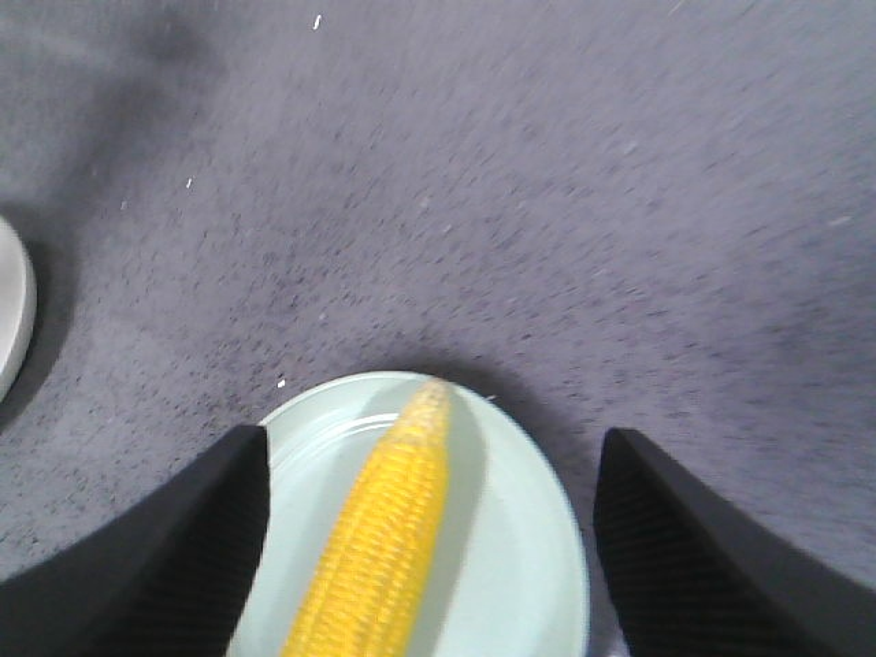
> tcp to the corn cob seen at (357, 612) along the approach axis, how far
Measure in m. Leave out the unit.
0.111
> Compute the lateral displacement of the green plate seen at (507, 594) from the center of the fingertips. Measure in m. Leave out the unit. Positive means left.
-0.032
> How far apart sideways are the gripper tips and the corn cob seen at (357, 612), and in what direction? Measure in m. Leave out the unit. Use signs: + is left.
+0.031
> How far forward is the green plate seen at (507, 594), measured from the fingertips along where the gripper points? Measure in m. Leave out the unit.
0.134
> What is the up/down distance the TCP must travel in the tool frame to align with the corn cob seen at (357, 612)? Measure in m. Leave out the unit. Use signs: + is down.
+0.144
